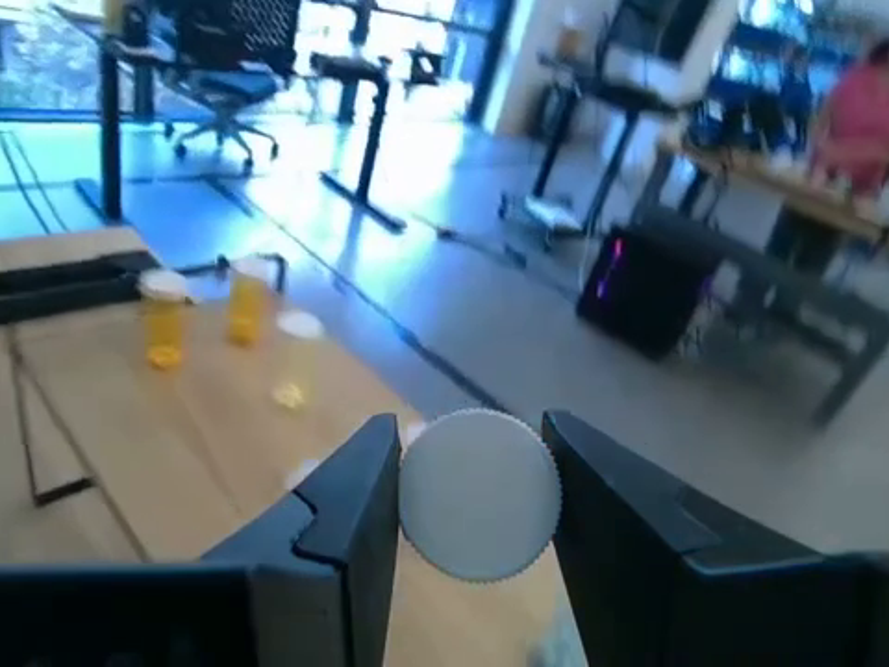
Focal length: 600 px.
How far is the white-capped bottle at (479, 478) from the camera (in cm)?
8.6
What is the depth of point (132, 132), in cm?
341.1
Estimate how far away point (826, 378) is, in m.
3.033
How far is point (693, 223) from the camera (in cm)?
282.6
